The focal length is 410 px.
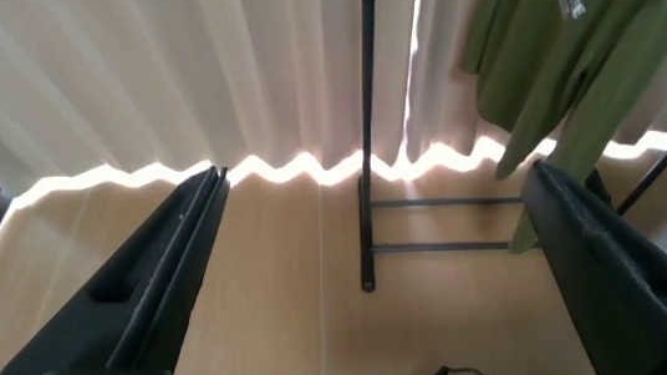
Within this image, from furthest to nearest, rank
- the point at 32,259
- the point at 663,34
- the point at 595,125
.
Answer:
1. the point at 32,259
2. the point at 595,125
3. the point at 663,34

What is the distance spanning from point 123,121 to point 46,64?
228 millimetres

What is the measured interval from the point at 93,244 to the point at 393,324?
3.115 ft

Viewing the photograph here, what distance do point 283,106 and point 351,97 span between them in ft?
0.65

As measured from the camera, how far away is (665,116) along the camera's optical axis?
119.5 cm

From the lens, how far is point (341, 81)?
109.8 centimetres

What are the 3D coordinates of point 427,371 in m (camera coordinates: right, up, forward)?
(0.230, -0.453, 0.973)

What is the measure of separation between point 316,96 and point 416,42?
31.0 centimetres

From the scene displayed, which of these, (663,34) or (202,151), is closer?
(663,34)

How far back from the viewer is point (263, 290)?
3.716 ft

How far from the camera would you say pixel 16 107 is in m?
1.14

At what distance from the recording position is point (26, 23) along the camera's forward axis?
36.62 inches

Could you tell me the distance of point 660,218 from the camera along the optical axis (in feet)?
3.74

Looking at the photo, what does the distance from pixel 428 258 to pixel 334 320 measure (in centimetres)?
32.0

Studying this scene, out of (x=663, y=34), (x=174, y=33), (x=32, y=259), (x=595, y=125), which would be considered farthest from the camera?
(x=32, y=259)

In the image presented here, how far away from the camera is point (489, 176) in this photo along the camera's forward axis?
128.5 centimetres

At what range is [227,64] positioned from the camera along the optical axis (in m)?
1.04

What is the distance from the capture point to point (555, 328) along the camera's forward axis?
1.00m

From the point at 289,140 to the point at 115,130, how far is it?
0.52m

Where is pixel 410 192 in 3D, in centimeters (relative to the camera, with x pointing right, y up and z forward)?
(24.2, -1.5, 128.0)

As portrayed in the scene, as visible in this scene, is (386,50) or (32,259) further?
(32,259)

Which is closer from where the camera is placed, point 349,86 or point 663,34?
point 663,34

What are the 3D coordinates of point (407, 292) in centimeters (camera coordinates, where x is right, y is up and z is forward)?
(20.2, -28.6, 109.6)
